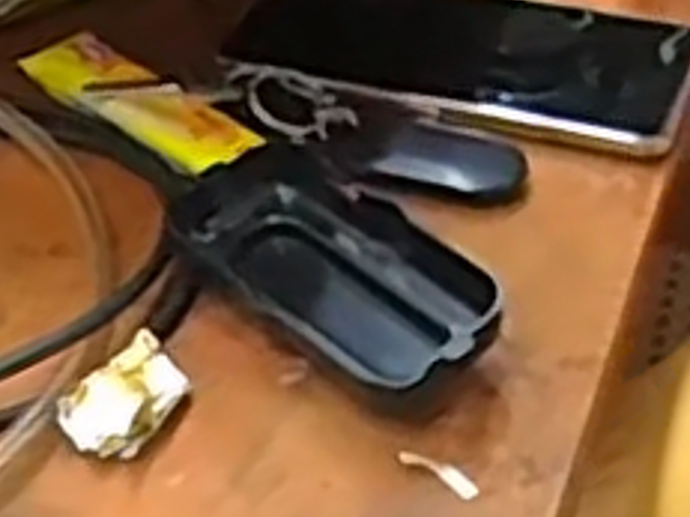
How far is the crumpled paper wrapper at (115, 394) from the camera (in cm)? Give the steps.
Endpoints: (74, 448), (174, 360)
Real size ≈ 3.8 cm
Apparent size = √((174 − 74)² + (448 − 360)²) = 133 px
Focal length ≈ 1730 px
Depth = focal length × real size / apparent size = 1730 × 3.8 / 133 = 49.4 cm
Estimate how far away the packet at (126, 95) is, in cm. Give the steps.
Endpoints: (44, 48), (234, 161)
Real size ≈ 7.8 cm
Apparent size = √((234 − 44)² + (161 − 48)²) = 221 px
Depth = focal length × real size / apparent size = 1730 × 7.8 / 221 = 61.1 cm
